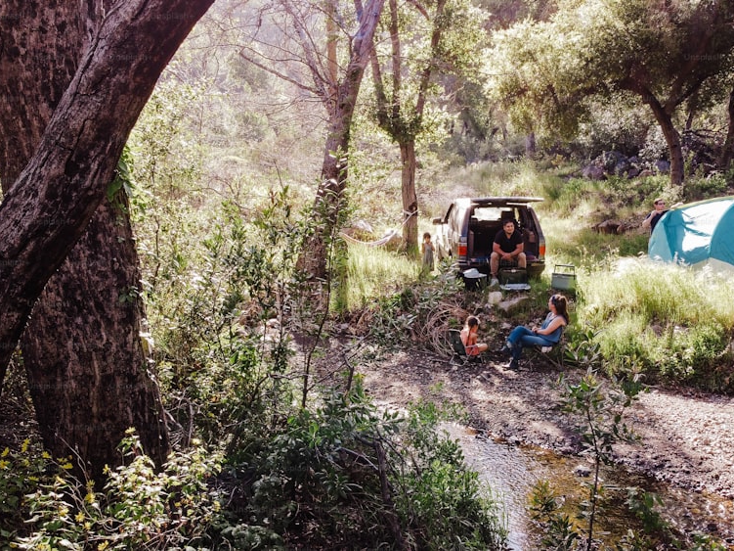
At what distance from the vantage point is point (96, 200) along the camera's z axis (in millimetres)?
2242

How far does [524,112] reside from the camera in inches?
585

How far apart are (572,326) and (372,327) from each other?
518 centimetres

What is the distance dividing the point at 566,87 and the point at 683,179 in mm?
4529

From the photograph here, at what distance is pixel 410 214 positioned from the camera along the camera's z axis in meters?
11.7

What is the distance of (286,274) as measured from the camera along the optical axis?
3391 millimetres

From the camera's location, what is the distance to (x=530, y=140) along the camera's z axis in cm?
2312

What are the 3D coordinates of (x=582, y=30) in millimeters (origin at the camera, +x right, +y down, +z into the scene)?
(5309, -6028, 13227)

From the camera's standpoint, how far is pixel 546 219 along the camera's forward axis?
599 inches

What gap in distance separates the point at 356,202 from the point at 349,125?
6.61m

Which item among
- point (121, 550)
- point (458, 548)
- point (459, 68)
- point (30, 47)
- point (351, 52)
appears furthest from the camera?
point (459, 68)

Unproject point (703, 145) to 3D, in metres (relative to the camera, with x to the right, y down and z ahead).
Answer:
(11.33, -4.38, 18.01)

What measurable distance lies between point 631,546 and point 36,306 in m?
3.52

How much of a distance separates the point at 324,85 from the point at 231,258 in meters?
7.99

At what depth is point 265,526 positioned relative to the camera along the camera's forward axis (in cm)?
264

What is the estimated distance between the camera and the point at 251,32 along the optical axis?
1050 cm

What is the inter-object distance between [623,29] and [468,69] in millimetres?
4219

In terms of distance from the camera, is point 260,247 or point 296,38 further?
point 296,38

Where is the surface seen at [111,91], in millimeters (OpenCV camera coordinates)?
(-1027, -740, 2183)

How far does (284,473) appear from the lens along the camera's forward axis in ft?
9.30

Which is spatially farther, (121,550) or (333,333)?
(333,333)

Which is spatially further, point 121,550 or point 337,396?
point 337,396

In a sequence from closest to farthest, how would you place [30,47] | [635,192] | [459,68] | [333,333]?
[30,47] → [333,333] → [459,68] → [635,192]
